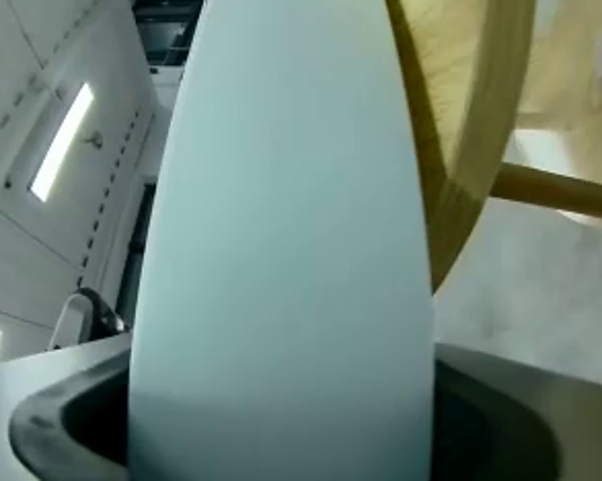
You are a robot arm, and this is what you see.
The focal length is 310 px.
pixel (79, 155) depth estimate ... 2.669 metres.
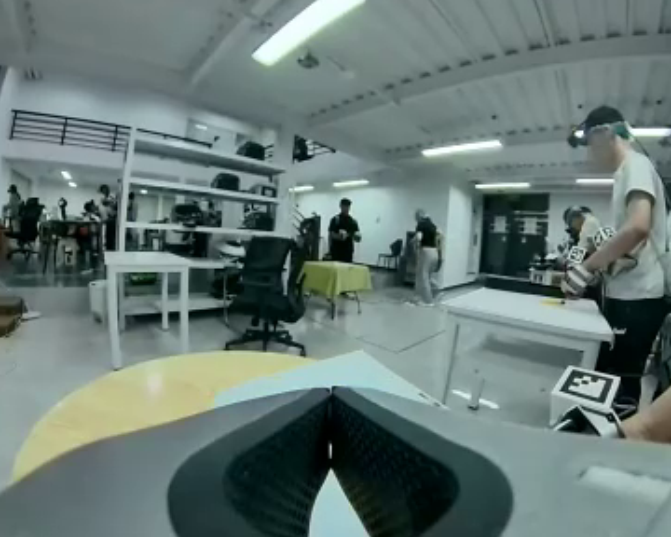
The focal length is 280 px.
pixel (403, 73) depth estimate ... 2.856 metres.
